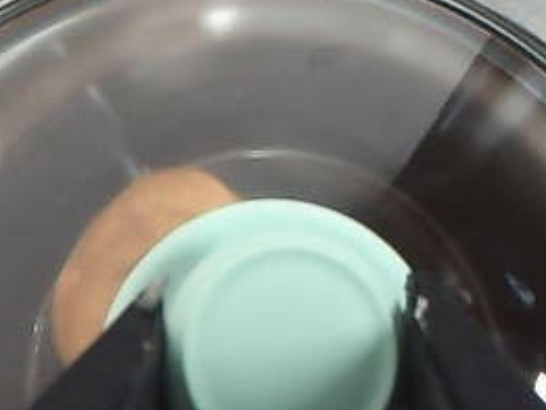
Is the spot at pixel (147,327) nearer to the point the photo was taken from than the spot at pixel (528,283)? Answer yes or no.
yes
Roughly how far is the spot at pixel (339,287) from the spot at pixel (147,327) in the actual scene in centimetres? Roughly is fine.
2 centimetres
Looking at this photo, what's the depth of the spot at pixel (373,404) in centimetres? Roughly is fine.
11 centimetres
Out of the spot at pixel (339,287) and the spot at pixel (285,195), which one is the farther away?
the spot at pixel (285,195)
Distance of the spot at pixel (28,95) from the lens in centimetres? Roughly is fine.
17 centimetres
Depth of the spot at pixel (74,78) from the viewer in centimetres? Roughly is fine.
17 centimetres
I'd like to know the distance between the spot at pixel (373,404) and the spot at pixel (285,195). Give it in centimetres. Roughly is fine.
7 centimetres
